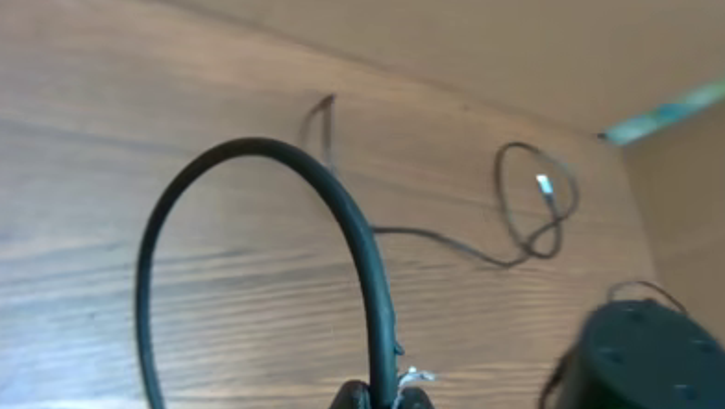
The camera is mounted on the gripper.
camera to the spot at pixel (655, 276) distance pls About 39.4 in.
Please report the distance between the lens and the spot at pixel (483, 74). About 32.3 in.
Say the depth of the spot at pixel (221, 111). About 23.4 in.
How far away from the viewer does the spot at pixel (622, 50) sit? About 31.8 in.
